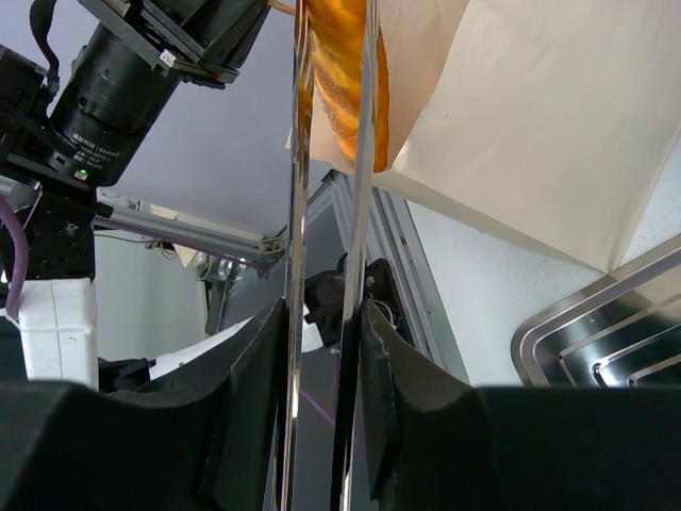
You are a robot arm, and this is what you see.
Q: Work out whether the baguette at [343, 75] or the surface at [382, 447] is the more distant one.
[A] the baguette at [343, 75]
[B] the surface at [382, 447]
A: A
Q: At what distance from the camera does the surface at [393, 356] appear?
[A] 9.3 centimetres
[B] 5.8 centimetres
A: A
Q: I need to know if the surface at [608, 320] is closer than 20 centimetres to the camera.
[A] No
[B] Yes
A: A
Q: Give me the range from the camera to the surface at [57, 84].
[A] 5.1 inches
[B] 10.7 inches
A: B
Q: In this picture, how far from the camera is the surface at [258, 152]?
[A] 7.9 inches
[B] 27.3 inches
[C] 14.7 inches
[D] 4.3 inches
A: B
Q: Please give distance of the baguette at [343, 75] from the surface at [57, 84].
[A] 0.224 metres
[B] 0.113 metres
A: A
